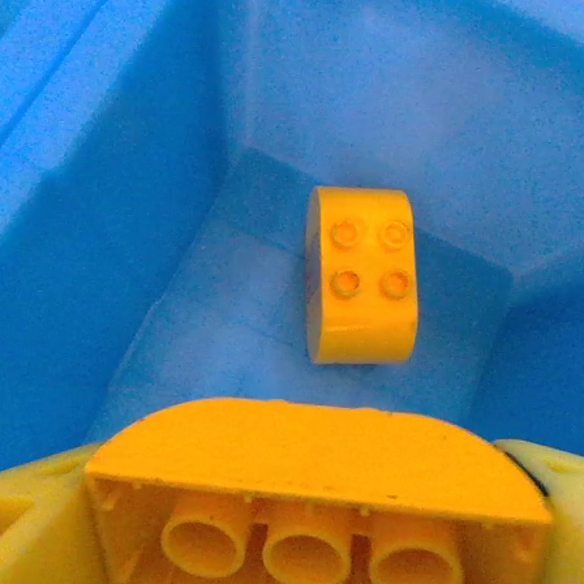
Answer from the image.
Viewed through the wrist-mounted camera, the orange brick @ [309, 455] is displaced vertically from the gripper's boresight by 2 cm up.
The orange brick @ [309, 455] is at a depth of 7 cm.
